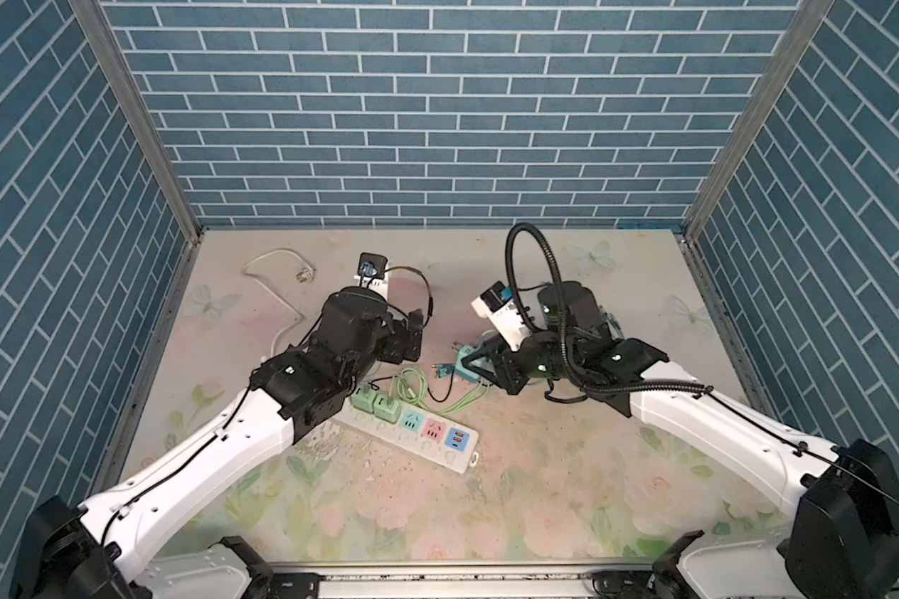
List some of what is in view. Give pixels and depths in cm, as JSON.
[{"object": "white power strip cord", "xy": [309, 270], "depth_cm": 113.7}]
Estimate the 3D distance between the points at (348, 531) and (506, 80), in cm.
83.5
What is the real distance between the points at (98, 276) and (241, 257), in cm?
30.9
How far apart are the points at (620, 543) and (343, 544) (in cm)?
42.7
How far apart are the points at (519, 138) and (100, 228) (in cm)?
81.2
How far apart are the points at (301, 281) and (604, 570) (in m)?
0.77
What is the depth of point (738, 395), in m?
0.98
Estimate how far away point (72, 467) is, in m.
0.84
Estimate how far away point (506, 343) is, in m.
0.72
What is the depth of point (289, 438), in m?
0.53
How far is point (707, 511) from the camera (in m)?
0.84
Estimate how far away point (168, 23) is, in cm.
90.6
